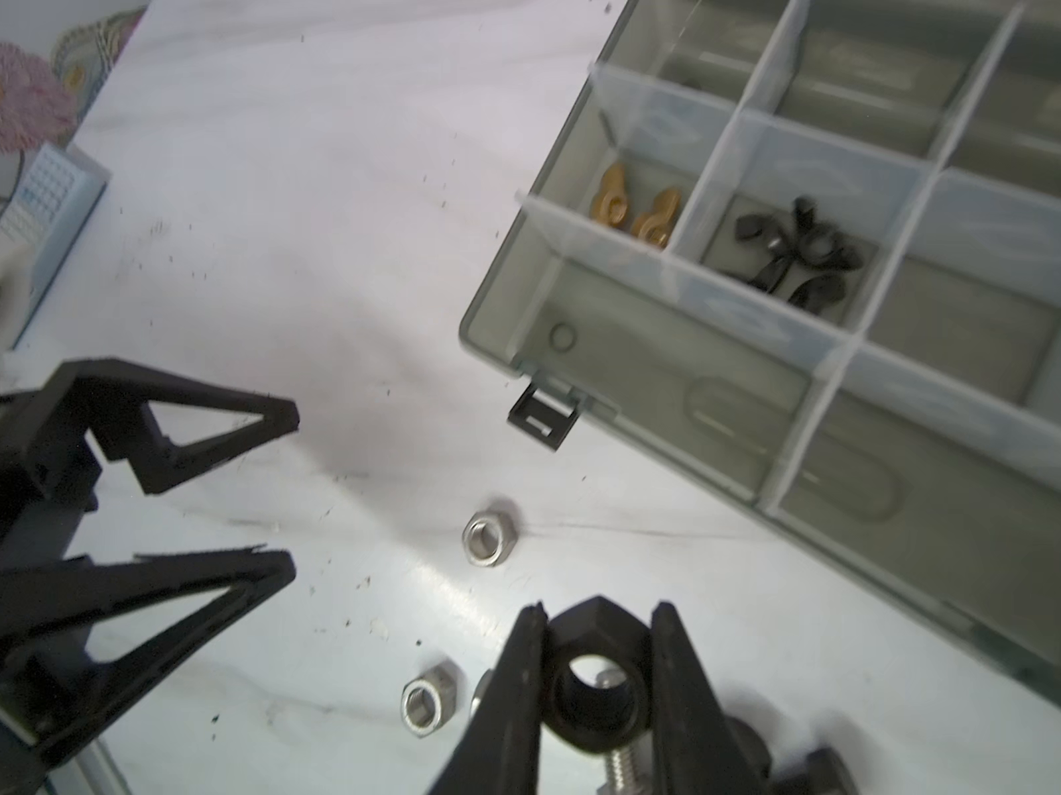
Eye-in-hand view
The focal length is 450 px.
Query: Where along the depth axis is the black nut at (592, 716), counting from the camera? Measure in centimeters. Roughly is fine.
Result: 9 centimeters
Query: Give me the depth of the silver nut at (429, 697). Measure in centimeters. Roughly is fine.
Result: 22 centimeters
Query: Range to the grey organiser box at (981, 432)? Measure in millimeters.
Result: 159 millimeters
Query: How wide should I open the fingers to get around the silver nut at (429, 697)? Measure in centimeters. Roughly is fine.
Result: 3 centimeters
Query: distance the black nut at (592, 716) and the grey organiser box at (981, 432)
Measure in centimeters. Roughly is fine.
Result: 16 centimeters
